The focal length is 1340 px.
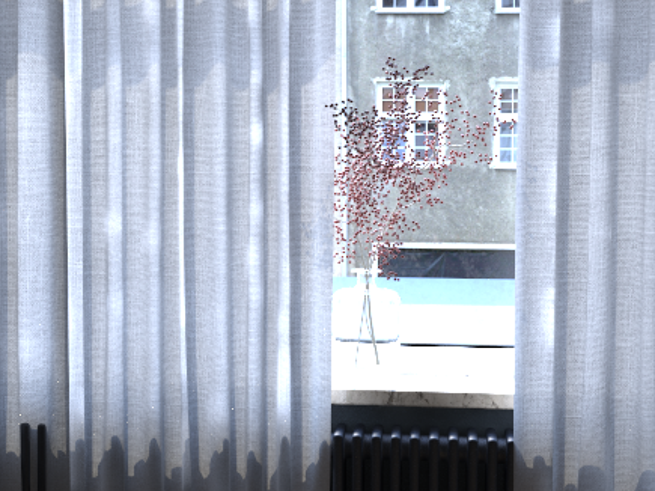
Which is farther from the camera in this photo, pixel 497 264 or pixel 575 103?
pixel 497 264

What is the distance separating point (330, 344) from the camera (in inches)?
127

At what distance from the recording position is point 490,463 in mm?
3223

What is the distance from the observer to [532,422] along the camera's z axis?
318 centimetres

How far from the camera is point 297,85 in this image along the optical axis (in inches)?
123

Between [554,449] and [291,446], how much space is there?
62 cm

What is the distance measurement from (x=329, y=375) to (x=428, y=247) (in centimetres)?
52

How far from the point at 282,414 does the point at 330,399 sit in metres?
0.12

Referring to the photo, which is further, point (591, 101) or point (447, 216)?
point (447, 216)

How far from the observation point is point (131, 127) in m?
3.18

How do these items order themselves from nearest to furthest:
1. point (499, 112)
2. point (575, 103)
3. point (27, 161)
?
point (575, 103), point (27, 161), point (499, 112)

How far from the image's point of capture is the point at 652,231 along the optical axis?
3135 mm

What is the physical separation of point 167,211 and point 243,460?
2.05 ft

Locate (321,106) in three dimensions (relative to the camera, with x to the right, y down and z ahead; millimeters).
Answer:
(-15, -331, 3172)

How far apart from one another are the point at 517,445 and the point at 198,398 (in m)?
0.77

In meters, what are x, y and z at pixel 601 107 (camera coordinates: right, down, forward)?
(0.63, -0.32, 3.12)

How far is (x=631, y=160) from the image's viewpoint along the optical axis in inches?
121

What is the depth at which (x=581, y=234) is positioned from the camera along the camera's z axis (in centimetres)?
310

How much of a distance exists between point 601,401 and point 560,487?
221 mm

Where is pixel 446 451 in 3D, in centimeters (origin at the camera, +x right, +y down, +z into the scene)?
(29, 50, 327)

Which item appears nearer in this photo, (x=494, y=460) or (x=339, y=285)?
(x=494, y=460)

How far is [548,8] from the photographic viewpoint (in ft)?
10.2

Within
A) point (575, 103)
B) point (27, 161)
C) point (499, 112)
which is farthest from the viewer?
point (499, 112)
